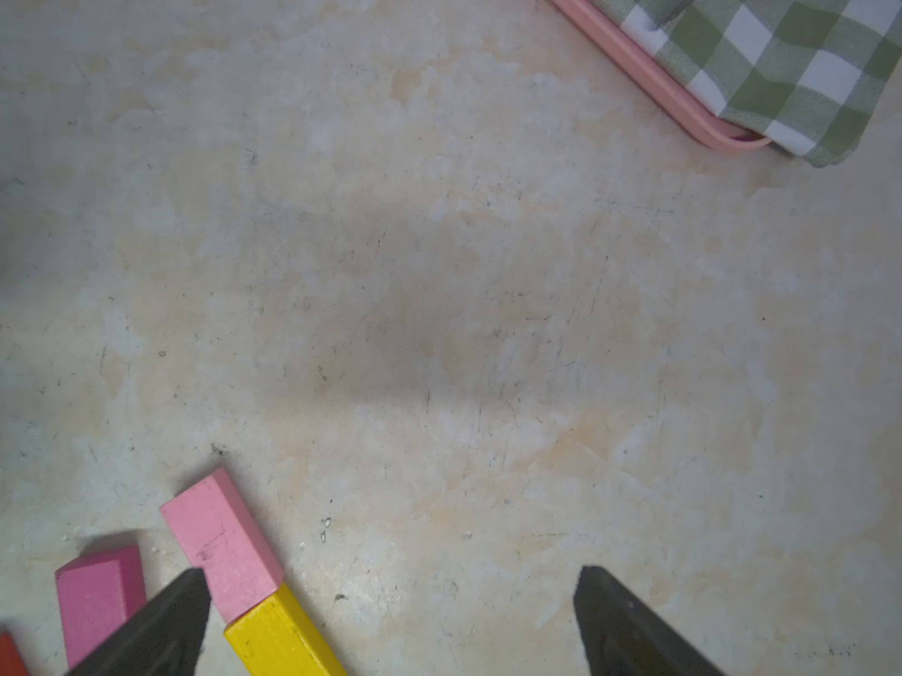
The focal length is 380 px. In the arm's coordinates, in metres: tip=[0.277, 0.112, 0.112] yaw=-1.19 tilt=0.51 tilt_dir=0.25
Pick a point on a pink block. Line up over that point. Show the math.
Pink block: at (221, 536)
Where the gripper would land: (384, 468)
Gap right in the image ≈ -0.074 m
Gap up in the image ≈ -0.024 m
Image right, in the arm's axes = (cos(yaw), sin(yaw)) = (cos(-1.19), sin(-1.19)) = (0.372, -0.928)
Image up, in the arm's axes = (-sin(yaw), cos(yaw)) = (0.928, 0.372)
Move = gap right · image right + gap up · image up = -0.074 · (0.372, -0.928) + (-0.024) · (0.928, 0.372) = (-0.050, 0.060) m
New position = tip + move = (0.277, 0.112) + (-0.050, 0.060) = (0.227, 0.172) m
Length of the move = √((-0.050)² + 0.060²) = 0.078 m
Lined up already (within 0.02 m)? 0.078 ≥ 0.02, so no
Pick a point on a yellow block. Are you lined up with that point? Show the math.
Yellow block: at (280, 640)
Where the gripper would land: (384, 468)
Gap right in the image ≈ -0.047 m
Gap up in the image ≈ -0.069 m
Image right, in the arm's axes = (cos(yaw), sin(yaw)) = (cos(-1.19), sin(-1.19)) = (0.372, -0.928)
Image up, in the arm's axes = (-sin(yaw), cos(yaw)) = (0.928, 0.372)
Move = gap right · image right + gap up · image up = -0.047 · (0.372, -0.928) + (-0.069) · (0.928, 0.372) = (-0.082, 0.018) m
New position = tip + move = (0.277, 0.112) + (-0.082, 0.018) = (0.195, 0.130) m
Length of the move = √((-0.082)² + 0.018²) = 0.084 m
Lined up (within 0.02 m)? 0.084 ≥ 0.02, so no
